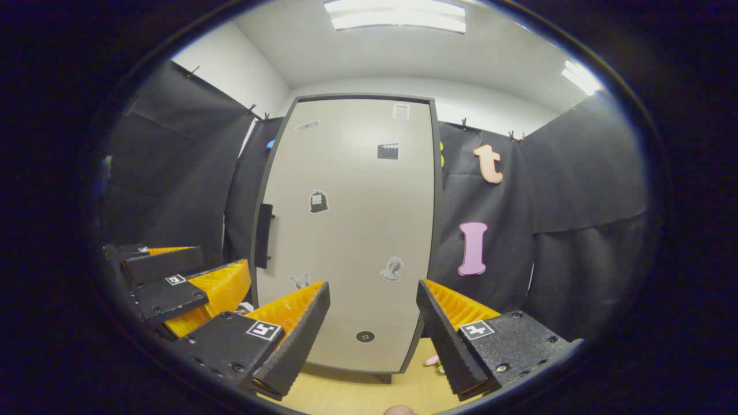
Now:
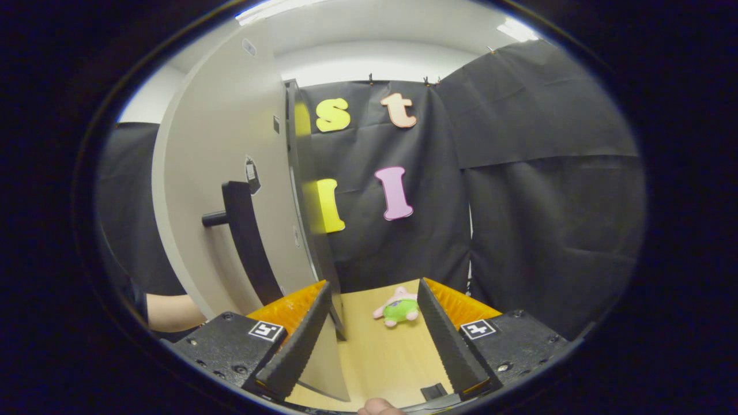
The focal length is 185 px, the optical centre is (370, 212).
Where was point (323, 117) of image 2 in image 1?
hidden
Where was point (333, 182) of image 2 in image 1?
hidden
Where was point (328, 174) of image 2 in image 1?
hidden
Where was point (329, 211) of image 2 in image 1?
hidden
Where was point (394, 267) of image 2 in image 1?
hidden
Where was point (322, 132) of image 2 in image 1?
hidden
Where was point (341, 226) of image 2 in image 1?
hidden
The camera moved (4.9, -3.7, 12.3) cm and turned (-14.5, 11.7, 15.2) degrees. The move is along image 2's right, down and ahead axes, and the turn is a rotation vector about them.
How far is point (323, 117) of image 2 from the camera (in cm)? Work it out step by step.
Match in image 1: hidden, so can't triangulate
Depth ≈ 96.9 cm
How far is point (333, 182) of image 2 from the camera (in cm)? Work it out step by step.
Match in image 1: hidden, so can't triangulate
Depth ≈ 97.0 cm
